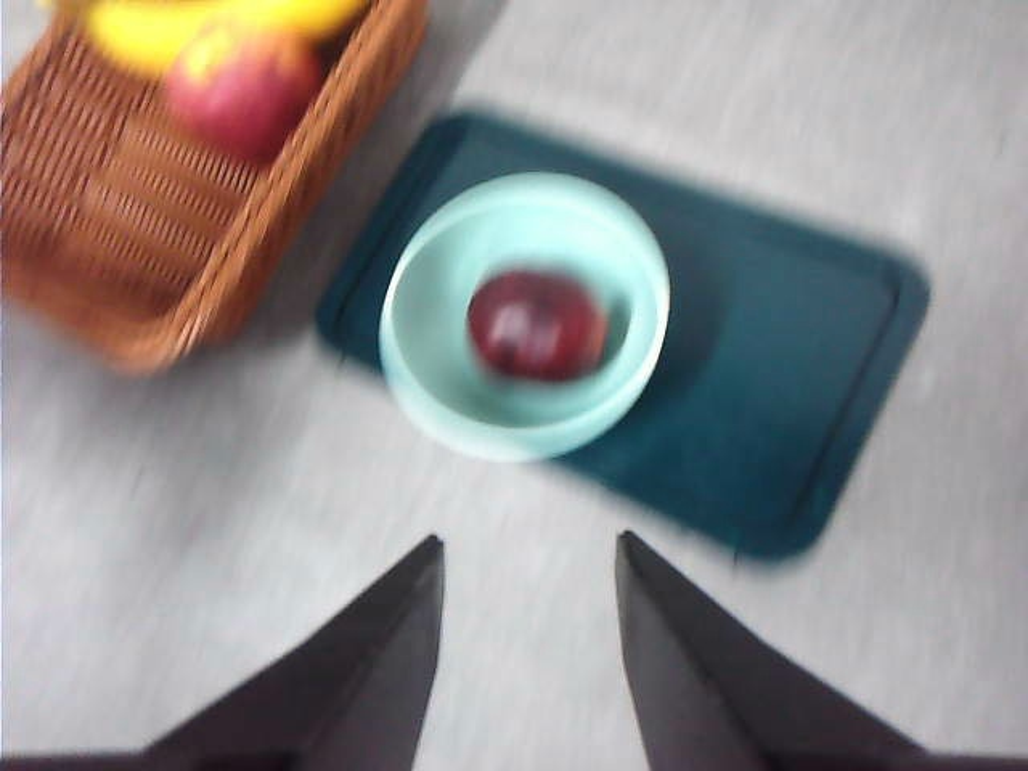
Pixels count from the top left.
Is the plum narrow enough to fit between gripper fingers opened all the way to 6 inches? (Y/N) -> Y
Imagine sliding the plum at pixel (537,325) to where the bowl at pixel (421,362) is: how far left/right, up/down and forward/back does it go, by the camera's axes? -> Left by 2.0 inches, down by 0.6 inches and forward by 1.1 inches
